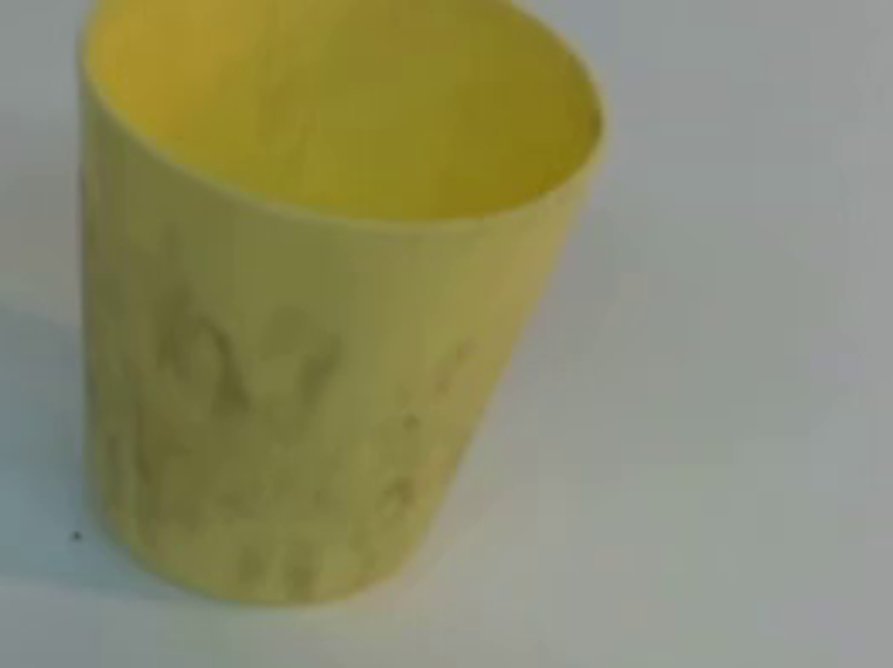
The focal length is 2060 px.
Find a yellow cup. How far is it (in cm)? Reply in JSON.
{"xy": [318, 264], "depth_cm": 27.2}
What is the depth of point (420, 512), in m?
0.335
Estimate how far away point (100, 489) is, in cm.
34.2
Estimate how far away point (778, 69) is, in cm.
50.3
